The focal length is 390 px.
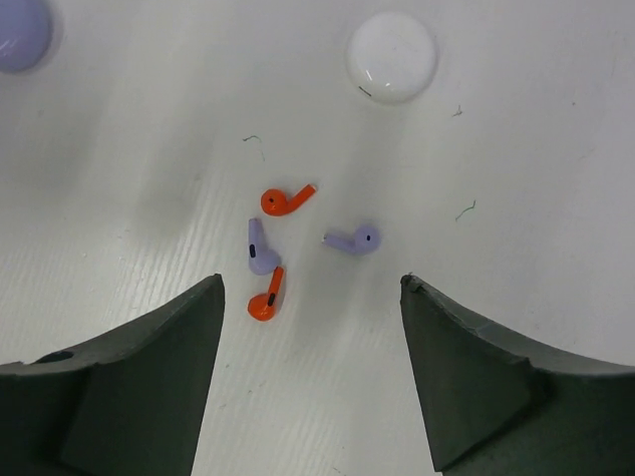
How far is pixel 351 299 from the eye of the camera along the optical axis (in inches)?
9.25

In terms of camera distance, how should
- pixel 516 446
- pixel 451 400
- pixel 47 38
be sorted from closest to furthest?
pixel 516 446, pixel 451 400, pixel 47 38

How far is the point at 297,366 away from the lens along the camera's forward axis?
0.235m

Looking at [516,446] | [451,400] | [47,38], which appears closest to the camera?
[516,446]

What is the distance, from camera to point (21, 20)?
0.208 m

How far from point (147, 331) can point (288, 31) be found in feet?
0.660

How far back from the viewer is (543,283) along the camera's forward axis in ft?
0.780

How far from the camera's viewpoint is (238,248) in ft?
0.762

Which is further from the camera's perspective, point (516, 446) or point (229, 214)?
point (229, 214)

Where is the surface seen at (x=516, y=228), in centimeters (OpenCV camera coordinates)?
(12.0, -0.6, 23.6)

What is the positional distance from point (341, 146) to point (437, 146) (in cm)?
5.8

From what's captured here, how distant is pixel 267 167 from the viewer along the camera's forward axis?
232mm

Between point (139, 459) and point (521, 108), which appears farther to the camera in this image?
point (521, 108)

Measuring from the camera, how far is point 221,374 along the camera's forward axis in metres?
0.234

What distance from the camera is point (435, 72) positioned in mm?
233

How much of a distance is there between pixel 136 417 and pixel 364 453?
19.9cm

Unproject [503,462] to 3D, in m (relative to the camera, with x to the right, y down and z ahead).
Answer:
(0.036, 0.043, 0.075)

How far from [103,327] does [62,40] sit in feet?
0.558

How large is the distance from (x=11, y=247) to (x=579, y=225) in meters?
0.341

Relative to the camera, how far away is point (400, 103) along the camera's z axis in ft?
0.762

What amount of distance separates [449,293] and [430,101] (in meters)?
0.116

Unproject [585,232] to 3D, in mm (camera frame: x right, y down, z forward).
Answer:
(164, -3, 238)

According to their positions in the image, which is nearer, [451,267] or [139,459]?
[139,459]
